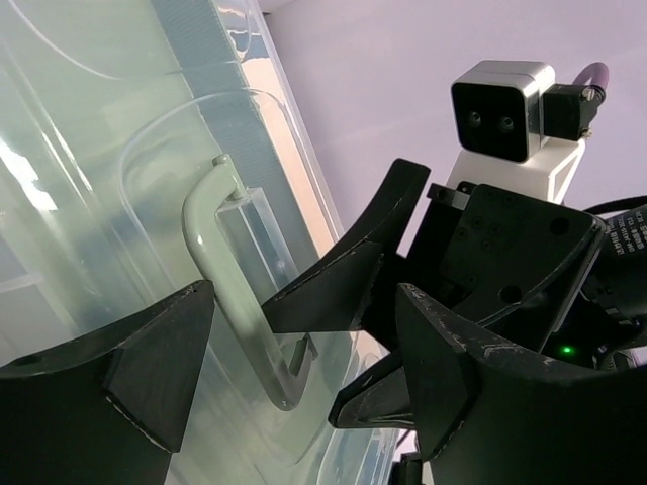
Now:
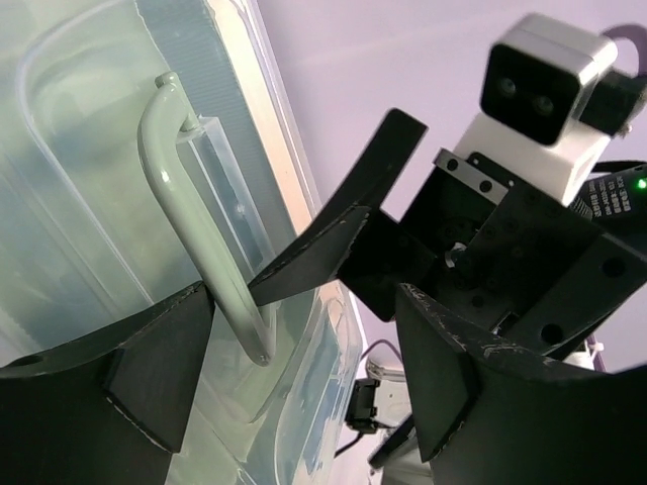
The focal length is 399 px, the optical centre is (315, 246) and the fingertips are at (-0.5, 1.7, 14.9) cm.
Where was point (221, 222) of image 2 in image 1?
[261, 277]
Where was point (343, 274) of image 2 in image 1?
[367, 324]
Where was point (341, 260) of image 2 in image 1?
[362, 304]
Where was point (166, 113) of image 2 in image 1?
[213, 185]
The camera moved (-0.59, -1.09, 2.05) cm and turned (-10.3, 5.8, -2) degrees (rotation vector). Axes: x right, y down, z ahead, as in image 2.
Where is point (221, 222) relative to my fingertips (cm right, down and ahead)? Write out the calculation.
Match in image 1: (261, 277)
Lens distortion: small
With the camera's turn undone = (261, 277) rotated by (10.3, -5.8, 2) degrees = (219, 202)
Disparity in y = 202 - 222 = -20 px
Pixels from centre = 202 - 246 = -44 px
Depth = (focal length * move down - pixels from centre * move ahead) / disparity = (399 * (-1.09) - (-44) * 2.05) / (-20) = (-434.91 - (-90.2)) / (-20) = -344.71 / (-20) = 17.2 cm
Right of the camera = (x - centre x) * depth / focal length = (221 - 315) * 17.2 / 399 = -4.1 cm
Down from the camera = (y - centre y) * depth / focal length = (222 - 246) * 17.2 / 399 = -1.0 cm
From the fingertips = (right, down, depth) - fingertips = (-4.1, -1.0, 17.2) - (-0.5, 1.7, 14.9) = (-3.6, -2.7, 2.3) cm
Would the fingertips close on that exact spot? no
